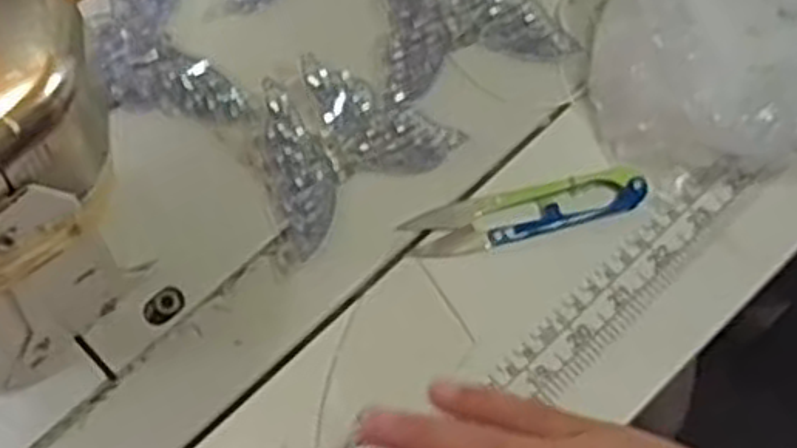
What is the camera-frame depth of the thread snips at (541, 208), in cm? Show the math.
Opposite edges: (413, 240), (648, 186)
Actual size across the line of sight ≈ 10.2 cm
Size in the image = sqrt((648 - 413)^2 + (240 - 186)^2) = 241 px
Focal length ≈ 1030 px
Depth = focal length * actual size / size in the image = 1030 * 10.2 / 241 = 43.6 cm
